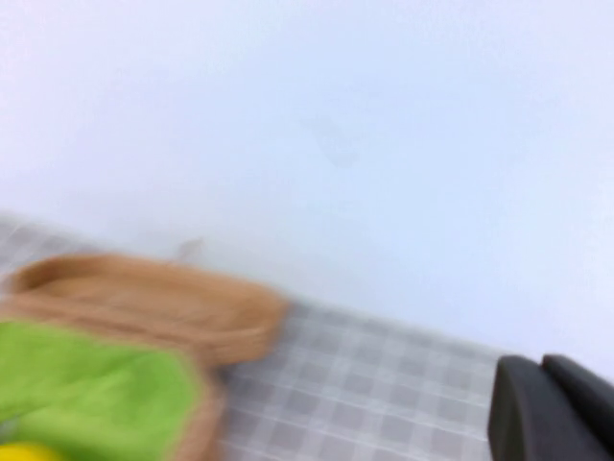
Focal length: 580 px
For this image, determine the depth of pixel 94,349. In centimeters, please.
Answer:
About 53.5 cm from the camera.
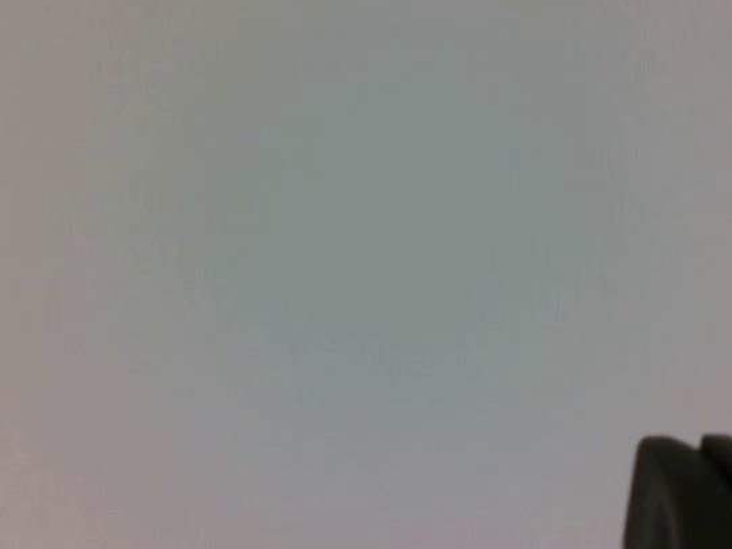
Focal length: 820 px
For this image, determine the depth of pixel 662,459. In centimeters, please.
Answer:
About 10.6 cm from the camera.
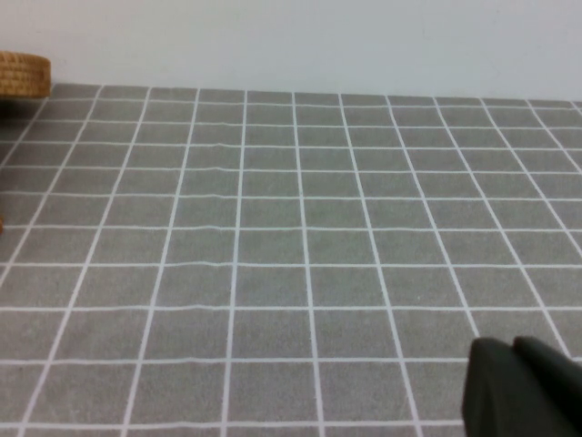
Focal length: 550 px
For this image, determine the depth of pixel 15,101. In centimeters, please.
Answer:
About 53.0 cm from the camera.
